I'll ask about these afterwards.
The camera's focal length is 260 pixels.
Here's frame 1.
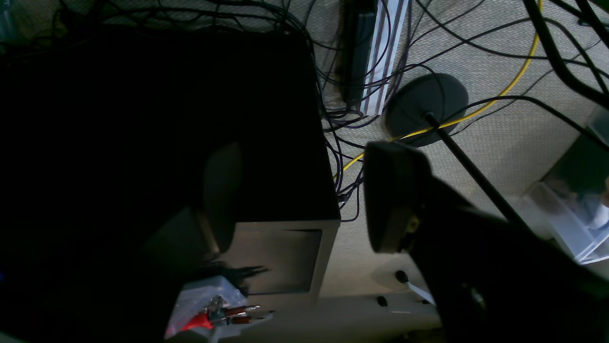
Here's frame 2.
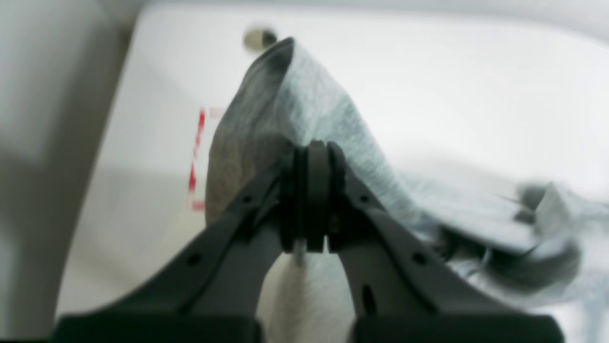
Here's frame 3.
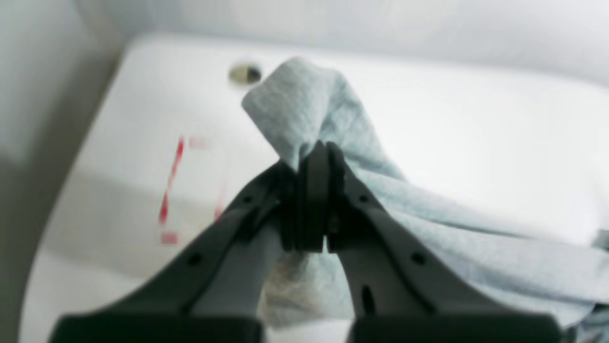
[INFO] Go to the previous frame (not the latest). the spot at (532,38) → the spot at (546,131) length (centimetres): 21
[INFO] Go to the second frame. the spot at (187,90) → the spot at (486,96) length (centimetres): 53
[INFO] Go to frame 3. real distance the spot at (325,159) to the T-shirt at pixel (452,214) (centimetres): 32
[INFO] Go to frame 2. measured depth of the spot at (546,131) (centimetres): 40
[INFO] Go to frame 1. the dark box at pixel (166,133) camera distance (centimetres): 31
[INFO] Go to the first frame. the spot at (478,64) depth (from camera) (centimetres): 68
